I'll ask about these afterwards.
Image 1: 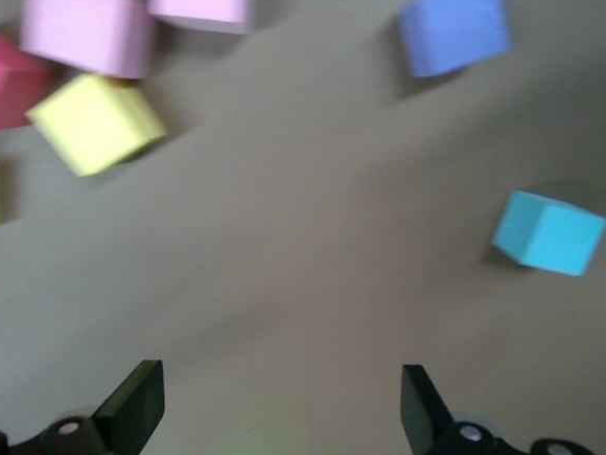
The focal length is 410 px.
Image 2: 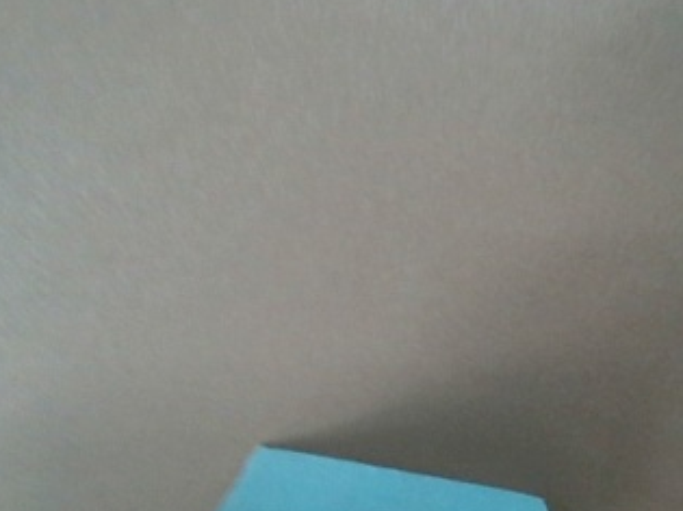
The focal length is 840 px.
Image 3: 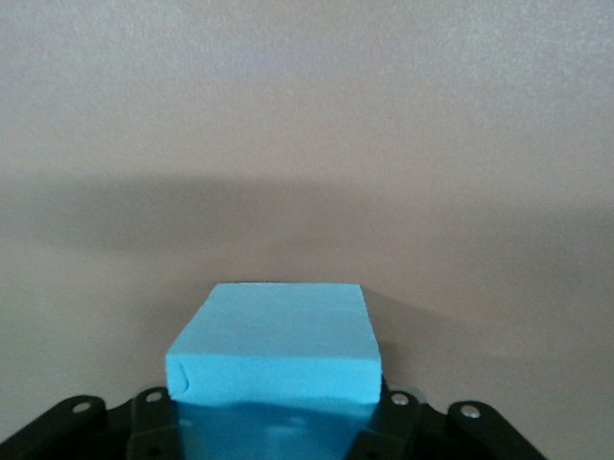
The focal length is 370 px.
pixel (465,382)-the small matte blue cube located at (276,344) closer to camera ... small matte blue cube located at (276,344)
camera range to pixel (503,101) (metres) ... 0.127
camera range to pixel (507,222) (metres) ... 0.139
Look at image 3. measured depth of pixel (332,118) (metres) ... 0.137
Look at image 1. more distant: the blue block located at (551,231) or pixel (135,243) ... pixel (135,243)
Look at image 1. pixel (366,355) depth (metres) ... 0.468
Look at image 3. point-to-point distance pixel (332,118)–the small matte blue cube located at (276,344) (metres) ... 0.082
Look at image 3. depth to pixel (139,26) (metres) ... 0.137
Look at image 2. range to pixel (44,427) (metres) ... 0.177
